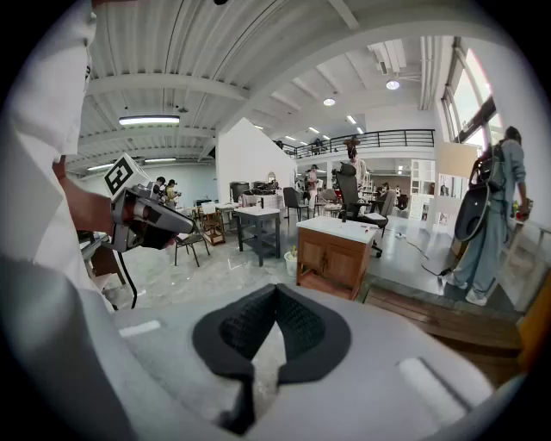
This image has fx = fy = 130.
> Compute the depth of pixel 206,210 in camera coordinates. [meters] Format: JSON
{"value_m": 2.51}
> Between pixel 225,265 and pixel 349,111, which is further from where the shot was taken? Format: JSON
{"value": "pixel 349,111"}
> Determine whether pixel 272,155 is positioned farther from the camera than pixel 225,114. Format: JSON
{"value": true}
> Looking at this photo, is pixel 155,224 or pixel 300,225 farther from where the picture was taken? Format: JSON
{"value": "pixel 300,225"}
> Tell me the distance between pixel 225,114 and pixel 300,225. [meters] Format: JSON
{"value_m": 3.16}
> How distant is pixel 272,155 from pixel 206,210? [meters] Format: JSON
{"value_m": 3.82}
